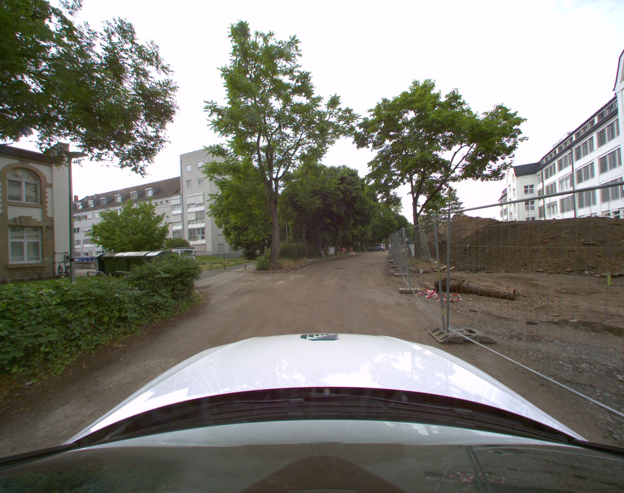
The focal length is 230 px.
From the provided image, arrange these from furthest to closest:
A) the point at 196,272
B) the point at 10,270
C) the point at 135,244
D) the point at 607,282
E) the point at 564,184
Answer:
the point at 564,184 > the point at 135,244 > the point at 10,270 > the point at 607,282 > the point at 196,272

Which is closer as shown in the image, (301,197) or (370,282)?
(370,282)

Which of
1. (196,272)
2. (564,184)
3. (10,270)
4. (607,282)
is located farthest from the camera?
(564,184)

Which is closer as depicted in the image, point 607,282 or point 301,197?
point 607,282

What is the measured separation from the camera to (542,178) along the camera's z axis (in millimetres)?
54244

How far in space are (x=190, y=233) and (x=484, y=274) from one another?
1939 inches

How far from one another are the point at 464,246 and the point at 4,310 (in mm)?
17852

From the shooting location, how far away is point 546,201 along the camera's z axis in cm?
5236

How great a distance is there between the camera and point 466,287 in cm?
659

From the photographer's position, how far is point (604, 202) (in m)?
33.7

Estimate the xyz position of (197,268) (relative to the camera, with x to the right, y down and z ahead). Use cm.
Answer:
(-331, 65, 647)

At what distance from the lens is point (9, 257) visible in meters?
13.6

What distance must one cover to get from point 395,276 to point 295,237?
15679mm

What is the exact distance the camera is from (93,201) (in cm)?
5814

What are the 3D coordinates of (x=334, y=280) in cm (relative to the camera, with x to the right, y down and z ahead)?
(75, 151, 996)

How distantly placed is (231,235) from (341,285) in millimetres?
22769

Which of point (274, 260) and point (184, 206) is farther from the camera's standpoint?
point (184, 206)

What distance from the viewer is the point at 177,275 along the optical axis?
5841mm

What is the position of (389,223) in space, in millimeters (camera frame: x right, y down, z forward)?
(19323, -5775, 61587)

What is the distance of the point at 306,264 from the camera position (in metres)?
18.3

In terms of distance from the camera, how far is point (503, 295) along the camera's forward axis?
6.00 meters

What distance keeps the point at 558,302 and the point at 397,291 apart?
11.8 ft

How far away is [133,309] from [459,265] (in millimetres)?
13852
